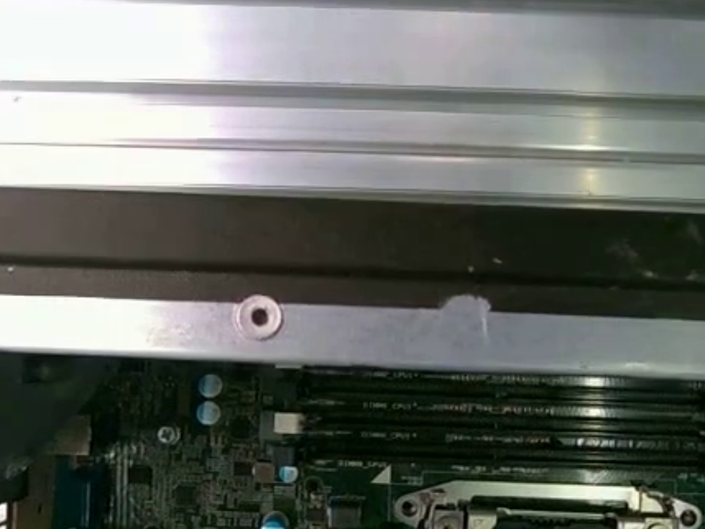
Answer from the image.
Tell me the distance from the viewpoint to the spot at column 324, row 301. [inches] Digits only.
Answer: 2.8
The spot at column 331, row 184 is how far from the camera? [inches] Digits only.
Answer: 10.0
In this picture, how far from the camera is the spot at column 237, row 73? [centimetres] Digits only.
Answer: 25.6
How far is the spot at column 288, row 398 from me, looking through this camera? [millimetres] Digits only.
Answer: 202
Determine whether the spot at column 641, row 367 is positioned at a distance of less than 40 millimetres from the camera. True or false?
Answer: False
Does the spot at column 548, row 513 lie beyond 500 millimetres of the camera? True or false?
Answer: False
